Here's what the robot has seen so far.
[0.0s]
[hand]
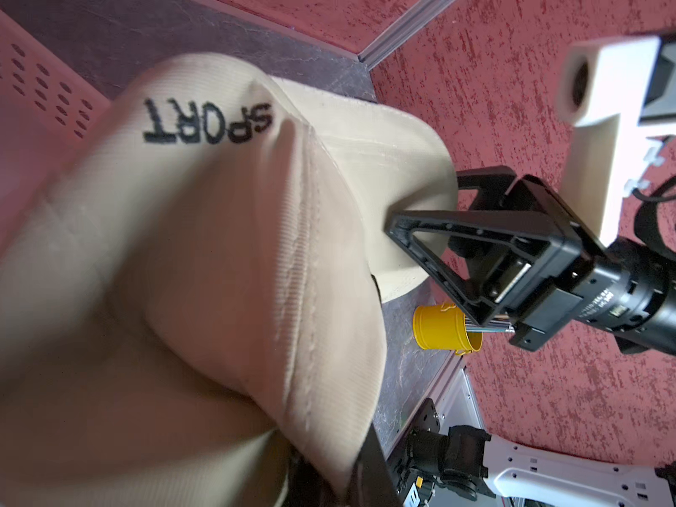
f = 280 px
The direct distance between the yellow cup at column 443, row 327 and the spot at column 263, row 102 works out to 0.579 m.
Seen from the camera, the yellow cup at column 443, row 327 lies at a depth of 0.584 m.
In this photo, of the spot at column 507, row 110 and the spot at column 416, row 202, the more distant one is the spot at column 507, row 110.
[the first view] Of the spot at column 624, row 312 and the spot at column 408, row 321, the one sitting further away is the spot at column 408, row 321.
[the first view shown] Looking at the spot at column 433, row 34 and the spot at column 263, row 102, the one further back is the spot at column 433, row 34.
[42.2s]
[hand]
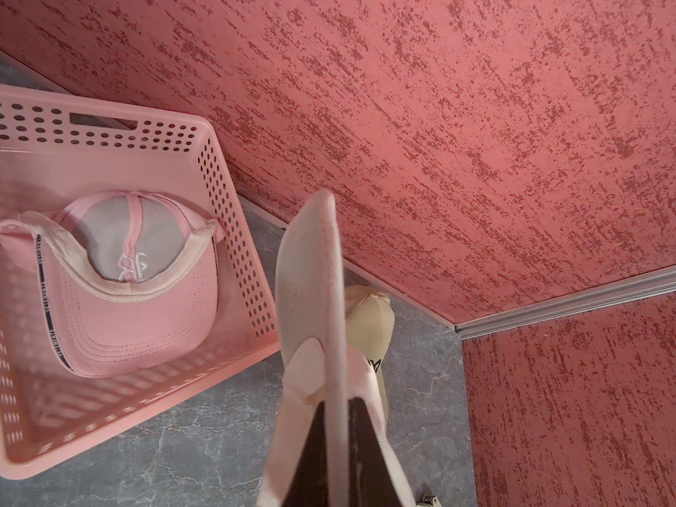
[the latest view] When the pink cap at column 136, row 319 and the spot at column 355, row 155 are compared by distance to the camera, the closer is the pink cap at column 136, row 319.
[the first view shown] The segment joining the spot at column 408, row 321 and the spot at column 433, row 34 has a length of 0.597 m.
